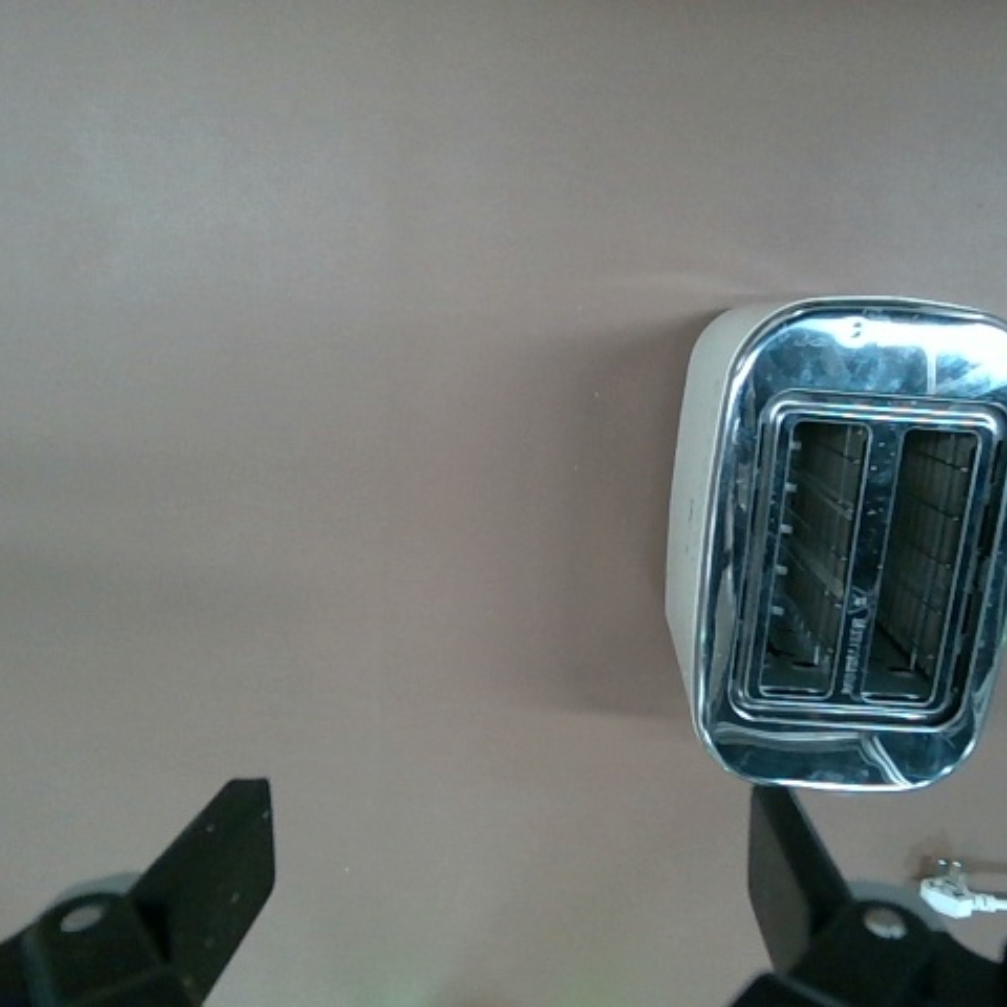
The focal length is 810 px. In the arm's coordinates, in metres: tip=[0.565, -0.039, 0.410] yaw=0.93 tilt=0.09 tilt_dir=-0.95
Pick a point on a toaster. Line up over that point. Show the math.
Toaster: pixel (861, 546)
Where the gripper would land: (567, 472)
Gap right in the picture ~ 0.147 m
Gap up in the picture ~ -0.009 m
Picture right, in the arm's axes = (cos(yaw), sin(yaw)) = (cos(0.93), sin(0.93)) = (0.598, 0.802)
Picture up, in the arm's axes = (-sin(yaw), cos(yaw)) = (-0.802, 0.598)
Move = gap right * picture right + gap up * picture up = 0.147 * (0.598, 0.802) + (-0.009) * (-0.802, 0.598) = (0.095, 0.113) m
Target = tip + move = (0.565, -0.039) + (0.095, 0.113) = (0.660, 0.074) m
Distance to move = sqrt(0.095**2 + 0.113**2) = 0.148 m
Lined up to begin with (within 0.02 m)? 0.148 >= 0.02, so no
